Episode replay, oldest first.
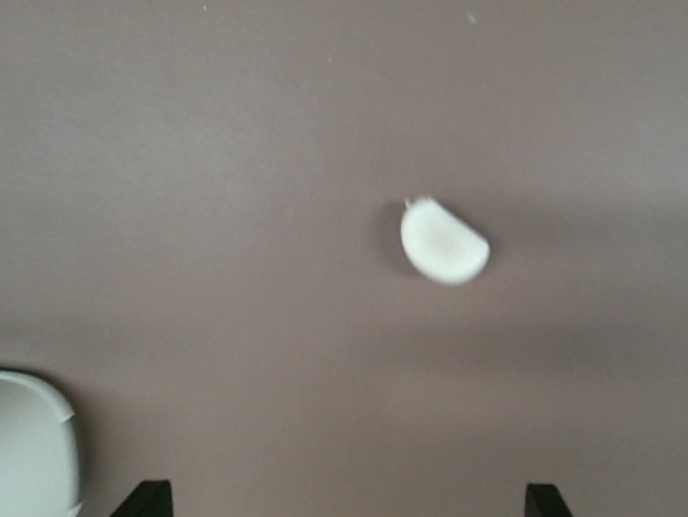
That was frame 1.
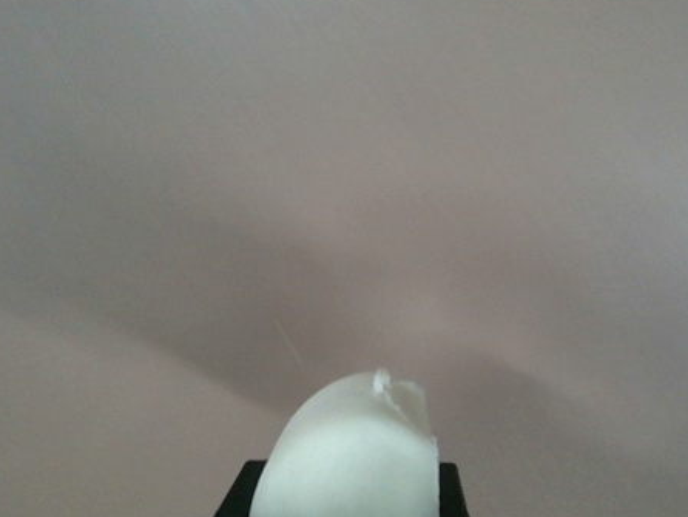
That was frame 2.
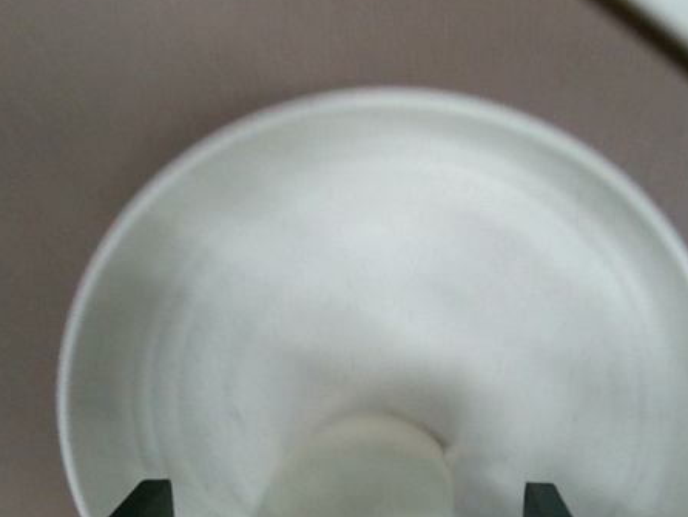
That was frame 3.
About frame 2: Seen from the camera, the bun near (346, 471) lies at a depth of 12.9cm.
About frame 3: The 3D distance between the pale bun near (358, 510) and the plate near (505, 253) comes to 9.4cm.
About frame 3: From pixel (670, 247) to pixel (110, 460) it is 18.7cm.
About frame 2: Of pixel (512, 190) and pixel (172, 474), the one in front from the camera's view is pixel (512, 190).
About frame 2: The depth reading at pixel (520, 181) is 20.1cm.
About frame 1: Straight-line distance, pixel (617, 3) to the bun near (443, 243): 20.8cm.
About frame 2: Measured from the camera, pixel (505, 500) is 22.9cm away.
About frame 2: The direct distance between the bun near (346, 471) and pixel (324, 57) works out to 13.4cm.
